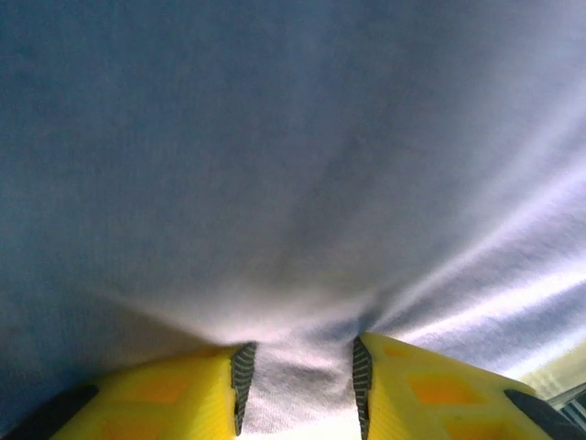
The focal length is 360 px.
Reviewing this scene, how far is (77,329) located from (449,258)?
0.094 m

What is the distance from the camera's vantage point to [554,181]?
0.317 ft

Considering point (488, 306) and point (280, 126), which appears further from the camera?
point (488, 306)

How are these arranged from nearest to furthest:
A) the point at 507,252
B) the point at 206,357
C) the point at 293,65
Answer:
the point at 293,65 < the point at 206,357 < the point at 507,252

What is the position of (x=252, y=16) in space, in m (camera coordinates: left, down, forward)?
(0.006, -0.027, 0.048)

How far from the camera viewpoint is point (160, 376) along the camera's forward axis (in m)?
0.070

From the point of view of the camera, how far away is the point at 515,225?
4.18 inches

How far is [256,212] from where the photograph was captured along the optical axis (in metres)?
0.069

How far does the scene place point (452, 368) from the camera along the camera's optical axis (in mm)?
69

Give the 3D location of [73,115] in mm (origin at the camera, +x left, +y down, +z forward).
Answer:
(30, -14, 49)

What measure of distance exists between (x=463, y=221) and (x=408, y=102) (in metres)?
0.044

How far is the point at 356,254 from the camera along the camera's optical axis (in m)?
0.086

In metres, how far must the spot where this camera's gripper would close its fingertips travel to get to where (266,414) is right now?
0.037

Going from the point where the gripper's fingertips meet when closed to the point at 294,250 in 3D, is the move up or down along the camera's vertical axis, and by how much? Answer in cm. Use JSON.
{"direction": "up", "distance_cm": 2.7}

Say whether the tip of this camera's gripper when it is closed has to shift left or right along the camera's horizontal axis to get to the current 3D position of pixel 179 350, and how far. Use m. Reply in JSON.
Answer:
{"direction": "left", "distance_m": 0.028}

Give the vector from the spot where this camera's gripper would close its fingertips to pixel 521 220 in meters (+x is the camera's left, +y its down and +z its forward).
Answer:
(-0.067, -0.034, 0.012)

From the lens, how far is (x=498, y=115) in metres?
0.075

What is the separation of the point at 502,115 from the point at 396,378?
58mm

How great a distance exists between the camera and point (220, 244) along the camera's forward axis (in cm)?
7.0

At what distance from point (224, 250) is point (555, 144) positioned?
0.083 meters

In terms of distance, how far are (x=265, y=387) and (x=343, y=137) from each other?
78 mm

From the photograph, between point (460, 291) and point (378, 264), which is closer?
point (378, 264)

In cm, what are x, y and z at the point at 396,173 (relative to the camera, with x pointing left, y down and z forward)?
(-2.2, -1.0, 7.6)

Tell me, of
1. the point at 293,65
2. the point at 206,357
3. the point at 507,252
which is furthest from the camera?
the point at 507,252

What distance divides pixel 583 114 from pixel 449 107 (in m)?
0.039

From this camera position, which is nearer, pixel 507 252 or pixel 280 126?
pixel 280 126

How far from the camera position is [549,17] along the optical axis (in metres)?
0.062
